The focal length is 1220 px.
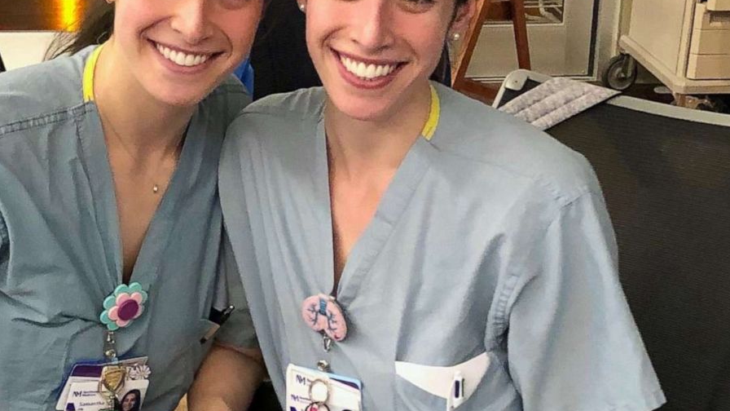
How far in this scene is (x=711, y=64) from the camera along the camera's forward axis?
149 inches

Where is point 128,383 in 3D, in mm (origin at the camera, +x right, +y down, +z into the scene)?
(-254, 192, 1300)

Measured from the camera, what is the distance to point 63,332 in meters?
1.25

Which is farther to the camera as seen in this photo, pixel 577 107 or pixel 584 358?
pixel 577 107

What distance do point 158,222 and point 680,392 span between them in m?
0.67

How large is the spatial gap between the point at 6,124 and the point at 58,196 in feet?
0.30

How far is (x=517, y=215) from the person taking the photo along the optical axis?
3.89 feet

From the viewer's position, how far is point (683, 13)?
379 centimetres

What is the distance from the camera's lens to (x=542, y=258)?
1.19 metres

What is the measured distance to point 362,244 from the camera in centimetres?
127

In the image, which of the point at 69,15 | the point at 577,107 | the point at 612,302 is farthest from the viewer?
the point at 69,15

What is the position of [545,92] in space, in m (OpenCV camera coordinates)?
(0.23, -0.15, 1.60)

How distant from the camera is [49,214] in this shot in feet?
4.01

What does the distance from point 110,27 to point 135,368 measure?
1.60 ft

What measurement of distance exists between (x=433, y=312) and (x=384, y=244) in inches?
3.4

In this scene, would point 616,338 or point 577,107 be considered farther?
point 577,107

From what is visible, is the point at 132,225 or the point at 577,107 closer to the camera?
the point at 132,225

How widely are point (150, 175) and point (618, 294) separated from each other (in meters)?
0.50

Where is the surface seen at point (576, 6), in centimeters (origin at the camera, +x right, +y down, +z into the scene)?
(75, -71, 438)

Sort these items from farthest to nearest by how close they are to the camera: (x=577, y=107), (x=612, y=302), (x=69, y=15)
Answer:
(x=69, y=15), (x=577, y=107), (x=612, y=302)

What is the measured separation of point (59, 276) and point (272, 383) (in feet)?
0.99

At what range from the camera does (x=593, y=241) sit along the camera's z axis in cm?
119

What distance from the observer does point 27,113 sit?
4.01 ft
